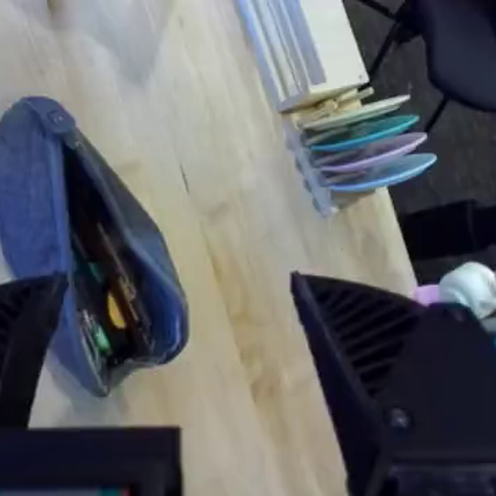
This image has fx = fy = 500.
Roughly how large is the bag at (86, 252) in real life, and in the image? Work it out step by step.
Real size: about 22.8 cm
Edges: (14, 105), (143, 367)
Size in the image = sqrt((143 - 14)^2 + (367 - 105)^2) = 292 px
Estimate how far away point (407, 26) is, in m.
1.946
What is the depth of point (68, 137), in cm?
34.3
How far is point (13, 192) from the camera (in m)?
0.363
